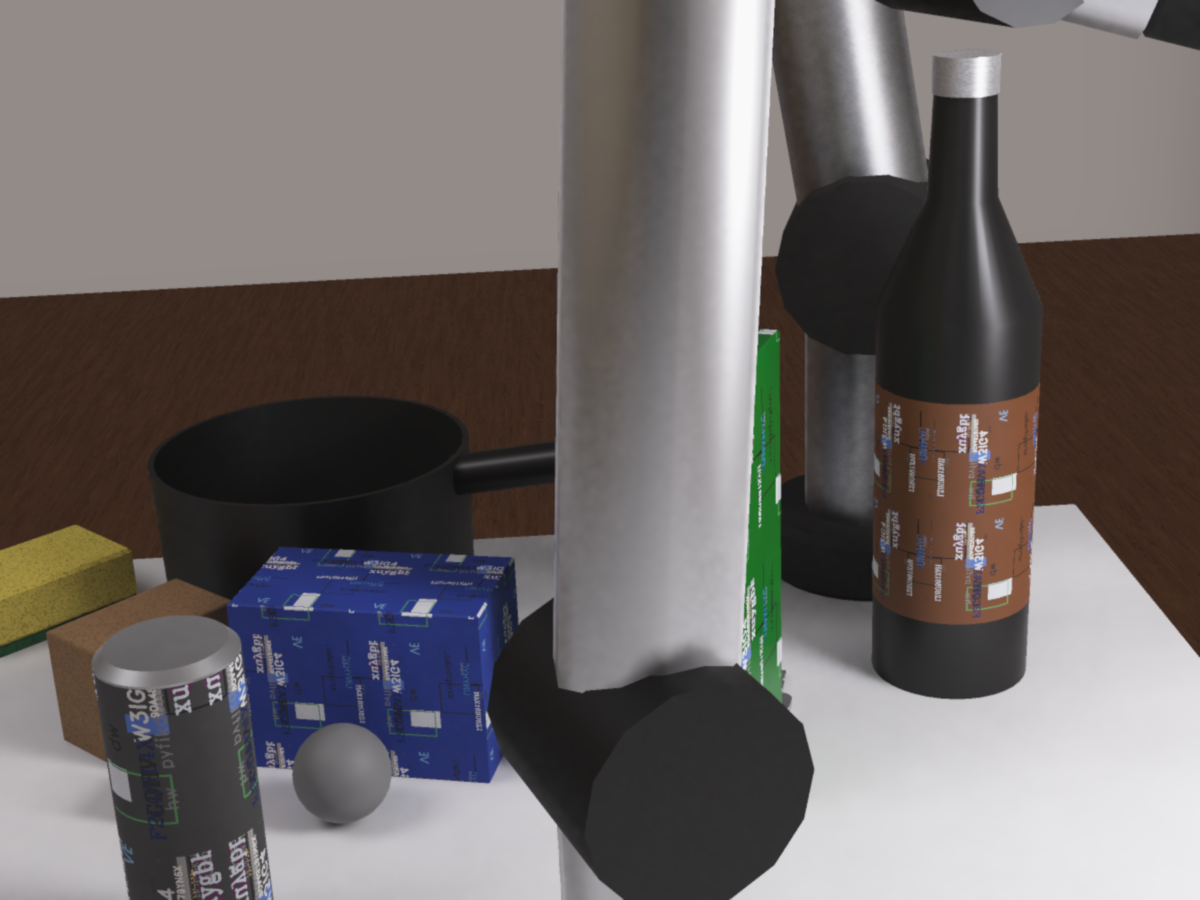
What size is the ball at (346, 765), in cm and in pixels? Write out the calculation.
True size ≈ 4.1 cm
Opposite edges: (314, 814), (369, 731)
Apparent size = √((369 − 314)² + (814 − 731)²) = 100 px
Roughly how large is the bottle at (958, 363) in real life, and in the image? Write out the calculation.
True size ≈ 30.4 cm
Opposite edges: (953, 698), (963, 49)
Apparent size = √((963 − 953)² + (698 − 49)²) = 649 px
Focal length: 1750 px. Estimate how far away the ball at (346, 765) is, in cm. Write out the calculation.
Distance from the camera = focal length × true size ÷ apparent size = 1750 × 4.1 ÷ 100 = 71.7 cm
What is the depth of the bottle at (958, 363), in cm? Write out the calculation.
Distance from the camera = focal length × true size ÷ apparent size = 1750 × 30.4 ÷ 649 = 82.0 cm
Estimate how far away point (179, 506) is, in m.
0.883
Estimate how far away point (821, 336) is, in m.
0.909
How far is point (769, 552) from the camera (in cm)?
76.5
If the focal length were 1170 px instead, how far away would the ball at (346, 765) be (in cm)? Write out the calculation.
Distance from the camera = focal length × true size ÷ apparent size = 1170 × 4.1 ÷ 100 = 48.0 cm
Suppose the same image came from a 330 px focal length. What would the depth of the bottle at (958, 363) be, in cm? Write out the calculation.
Distance from the camera = focal length × true size ÷ apparent size = 330 × 30.4 ÷ 649 = 15.5 cm
